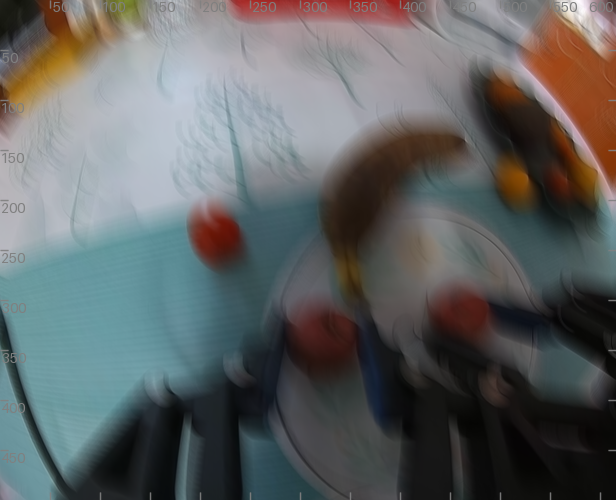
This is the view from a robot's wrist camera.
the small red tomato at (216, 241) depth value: 11.8 centimeters
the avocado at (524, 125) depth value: 15.8 centimeters
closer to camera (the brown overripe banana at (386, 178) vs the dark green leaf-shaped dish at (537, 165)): the brown overripe banana
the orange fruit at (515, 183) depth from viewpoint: 15.5 centimeters
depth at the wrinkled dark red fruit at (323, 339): 10.0 centimeters
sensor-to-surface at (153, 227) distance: 13.8 centimeters
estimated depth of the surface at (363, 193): 12.5 centimeters
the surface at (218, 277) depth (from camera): 13.3 centimeters
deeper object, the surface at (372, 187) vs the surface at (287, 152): the surface at (287, 152)
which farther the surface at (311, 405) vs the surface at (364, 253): the surface at (364, 253)
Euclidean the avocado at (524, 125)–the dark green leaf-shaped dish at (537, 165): 5.4 centimeters
